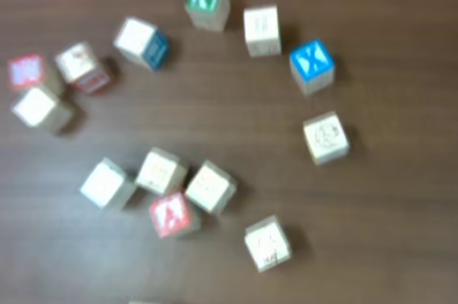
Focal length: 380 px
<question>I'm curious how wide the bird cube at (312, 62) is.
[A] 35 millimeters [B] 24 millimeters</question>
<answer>[A]</answer>
